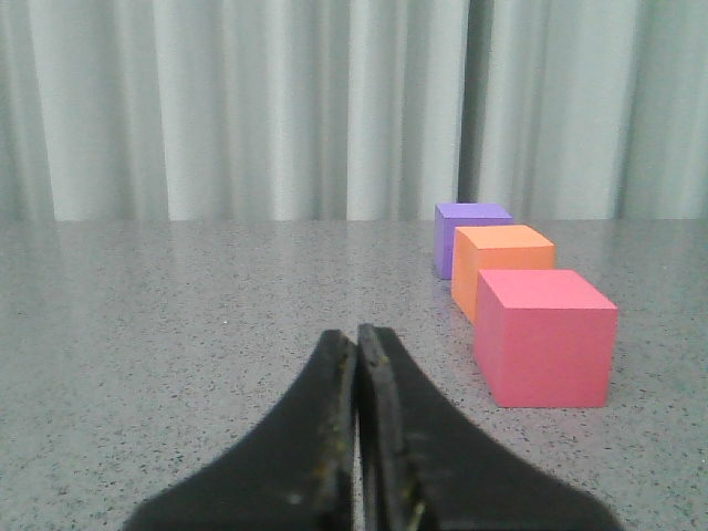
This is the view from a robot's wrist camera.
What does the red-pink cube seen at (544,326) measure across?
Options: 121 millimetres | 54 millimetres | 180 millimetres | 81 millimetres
81 millimetres
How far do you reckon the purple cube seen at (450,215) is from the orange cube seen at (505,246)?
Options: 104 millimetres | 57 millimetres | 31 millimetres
104 millimetres
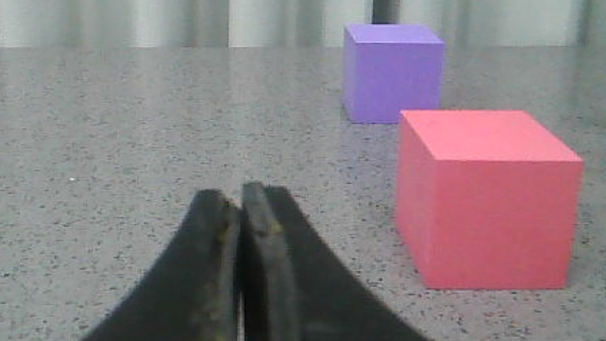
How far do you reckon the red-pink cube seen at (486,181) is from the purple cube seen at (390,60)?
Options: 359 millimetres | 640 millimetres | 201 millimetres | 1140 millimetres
201 millimetres
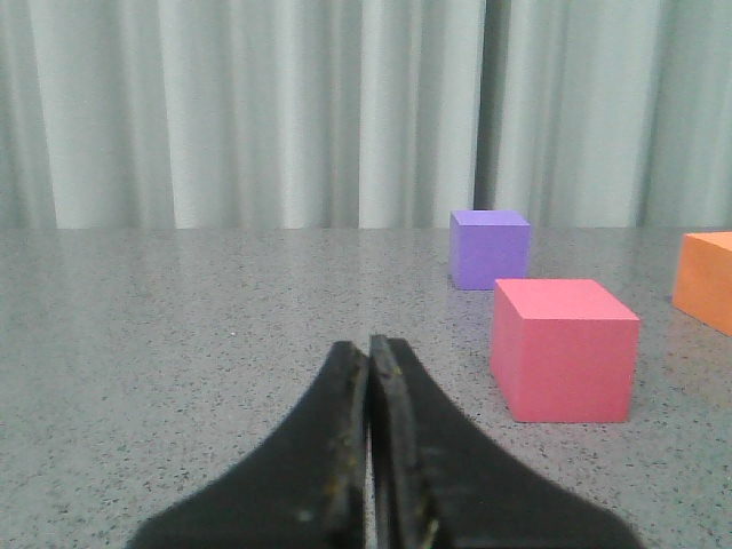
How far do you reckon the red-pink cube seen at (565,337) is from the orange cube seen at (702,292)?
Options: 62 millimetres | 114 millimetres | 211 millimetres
211 millimetres
